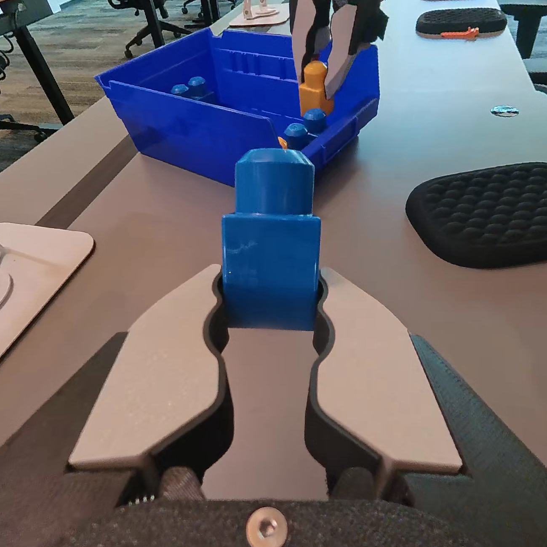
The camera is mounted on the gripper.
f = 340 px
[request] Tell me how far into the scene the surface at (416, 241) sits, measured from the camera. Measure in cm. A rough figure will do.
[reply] 34
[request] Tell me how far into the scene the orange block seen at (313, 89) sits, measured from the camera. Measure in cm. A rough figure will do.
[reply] 42
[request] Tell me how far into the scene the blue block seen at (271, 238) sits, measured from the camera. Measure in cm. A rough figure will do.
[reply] 11
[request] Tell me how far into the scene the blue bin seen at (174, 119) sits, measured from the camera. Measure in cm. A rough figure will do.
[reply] 40
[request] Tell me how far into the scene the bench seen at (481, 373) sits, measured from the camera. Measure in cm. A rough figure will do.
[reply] 24
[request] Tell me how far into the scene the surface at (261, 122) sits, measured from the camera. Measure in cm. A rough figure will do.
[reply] 32
